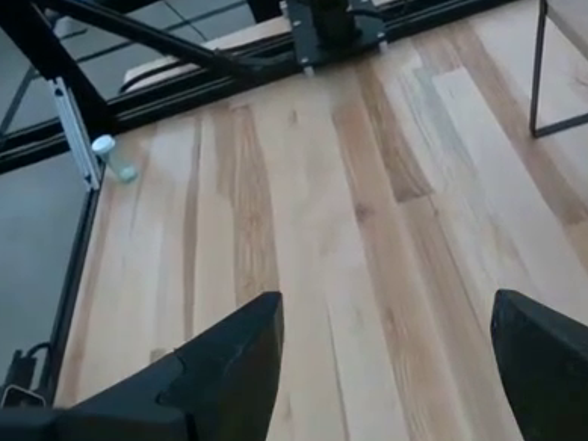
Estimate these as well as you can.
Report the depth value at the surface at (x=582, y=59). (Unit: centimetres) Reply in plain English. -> Looking through the camera, the surface at (x=582, y=59) is about 53.1 cm away.
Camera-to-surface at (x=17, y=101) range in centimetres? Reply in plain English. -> Relative to the camera, the surface at (x=17, y=101) sits at a depth of 285.7 cm.
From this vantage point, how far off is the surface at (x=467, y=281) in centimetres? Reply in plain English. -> The scene depth at the surface at (x=467, y=281) is 41.1 cm.
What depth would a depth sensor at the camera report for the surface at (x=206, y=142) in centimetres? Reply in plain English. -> From the lens, the surface at (x=206, y=142) is about 66.6 cm away.
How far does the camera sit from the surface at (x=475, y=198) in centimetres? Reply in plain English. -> The z-distance from the camera to the surface at (x=475, y=198) is 46.3 cm.
